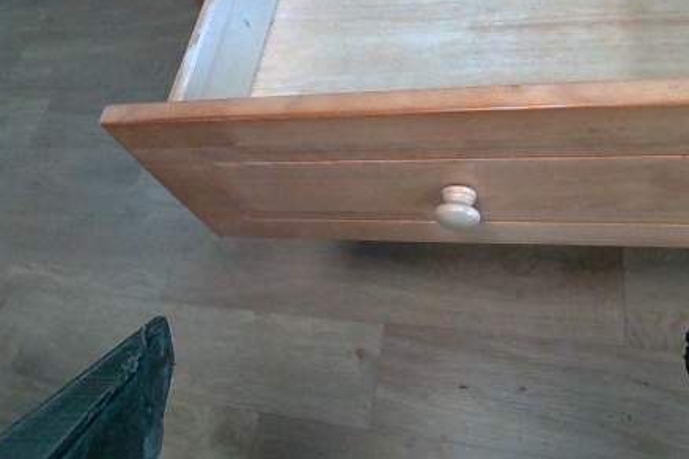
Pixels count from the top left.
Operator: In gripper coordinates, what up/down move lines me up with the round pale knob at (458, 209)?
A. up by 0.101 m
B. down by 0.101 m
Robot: B.
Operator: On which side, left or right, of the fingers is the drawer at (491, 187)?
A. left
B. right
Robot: B.
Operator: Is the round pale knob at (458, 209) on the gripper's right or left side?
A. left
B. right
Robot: B.
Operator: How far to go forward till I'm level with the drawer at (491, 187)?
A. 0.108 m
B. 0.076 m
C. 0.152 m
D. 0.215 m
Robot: D.
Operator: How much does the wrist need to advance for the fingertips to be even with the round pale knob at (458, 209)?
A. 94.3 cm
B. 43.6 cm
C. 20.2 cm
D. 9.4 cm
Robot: C.
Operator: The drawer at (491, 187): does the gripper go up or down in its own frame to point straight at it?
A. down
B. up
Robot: A.
